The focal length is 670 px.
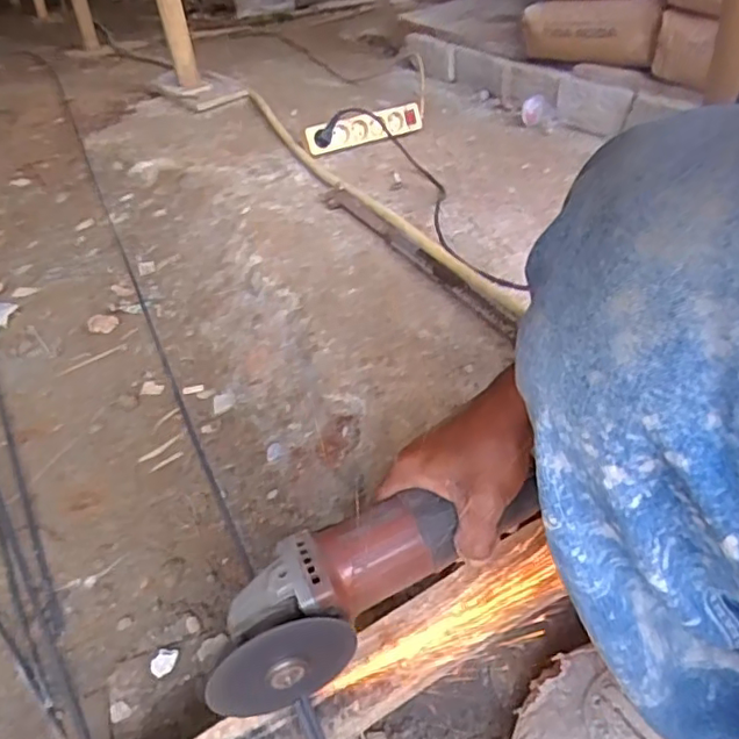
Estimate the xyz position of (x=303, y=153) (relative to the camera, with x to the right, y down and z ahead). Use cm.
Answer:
(-13.8, -45.3, 140.5)

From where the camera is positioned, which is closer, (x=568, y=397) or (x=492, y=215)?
(x=568, y=397)

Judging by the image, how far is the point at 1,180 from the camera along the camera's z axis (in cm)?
152.6

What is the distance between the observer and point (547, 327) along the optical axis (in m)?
0.225

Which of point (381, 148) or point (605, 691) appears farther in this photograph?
point (381, 148)

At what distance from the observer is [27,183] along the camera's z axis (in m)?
1.511

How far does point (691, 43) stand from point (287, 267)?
81.4 cm

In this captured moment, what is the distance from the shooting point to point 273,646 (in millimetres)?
422

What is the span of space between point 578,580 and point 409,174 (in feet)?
3.685

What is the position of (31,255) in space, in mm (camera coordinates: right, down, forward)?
(-652, -221, 1292)

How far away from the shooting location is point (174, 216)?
128.6 centimetres

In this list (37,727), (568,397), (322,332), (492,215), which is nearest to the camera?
(568,397)

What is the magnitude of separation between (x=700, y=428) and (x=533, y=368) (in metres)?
0.056

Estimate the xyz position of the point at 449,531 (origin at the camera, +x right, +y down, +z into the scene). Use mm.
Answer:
(56, 114, 470)

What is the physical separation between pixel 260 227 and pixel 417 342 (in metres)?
0.398

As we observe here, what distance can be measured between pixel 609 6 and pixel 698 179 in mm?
1339

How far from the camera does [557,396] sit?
22.8 cm

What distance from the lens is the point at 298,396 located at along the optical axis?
855 mm

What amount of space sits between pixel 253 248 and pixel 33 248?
0.537 metres

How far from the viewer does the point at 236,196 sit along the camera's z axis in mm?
1253

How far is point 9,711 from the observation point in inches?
23.64

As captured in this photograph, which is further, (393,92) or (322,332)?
(393,92)

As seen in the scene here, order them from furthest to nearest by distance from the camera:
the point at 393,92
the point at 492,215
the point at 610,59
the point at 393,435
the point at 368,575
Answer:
1. the point at 393,92
2. the point at 610,59
3. the point at 492,215
4. the point at 393,435
5. the point at 368,575
